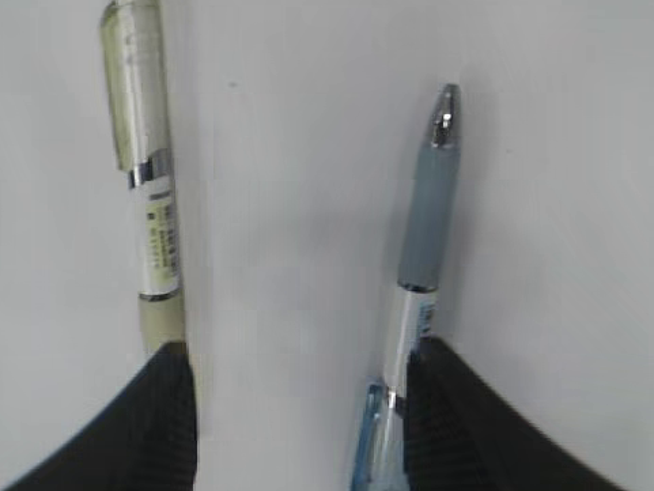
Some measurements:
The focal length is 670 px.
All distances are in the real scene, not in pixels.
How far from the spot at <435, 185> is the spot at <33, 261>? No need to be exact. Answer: 12 centimeters.
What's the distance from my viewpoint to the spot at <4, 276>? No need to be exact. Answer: 20 centimeters.
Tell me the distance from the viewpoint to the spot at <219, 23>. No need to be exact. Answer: 18 centimeters.
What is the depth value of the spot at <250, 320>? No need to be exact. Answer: 20 centimeters.
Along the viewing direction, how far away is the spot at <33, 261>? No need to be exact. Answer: 20 centimeters.
